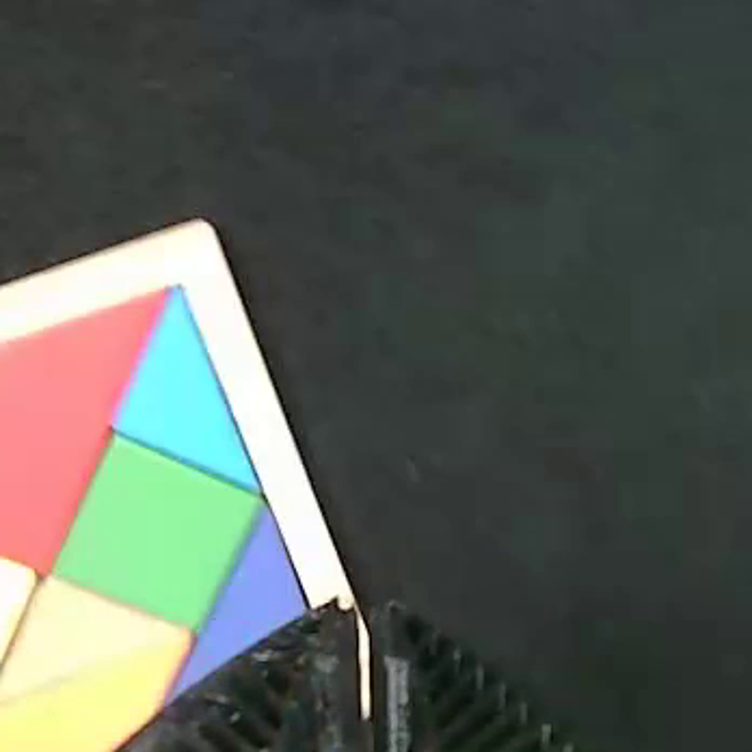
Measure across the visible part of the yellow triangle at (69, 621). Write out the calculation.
True size ≈ 2.3 cm
Edges: (53, 578), (87, 669)
Size in the image = √((87 − 53)² + (669 − 578)²) = 97 px
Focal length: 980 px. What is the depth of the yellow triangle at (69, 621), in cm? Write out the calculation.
Distance from the camera = focal length × true size / size in the image = 980 × 2.3 / 97 = 23.2 cm
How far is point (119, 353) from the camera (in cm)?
21.2
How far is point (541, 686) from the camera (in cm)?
25.8
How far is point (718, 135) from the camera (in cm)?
23.5
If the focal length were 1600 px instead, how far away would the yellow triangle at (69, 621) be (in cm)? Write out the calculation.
Distance from the camera = focal length × true size / size in the image = 1600 × 2.3 / 97 = 37.9 cm
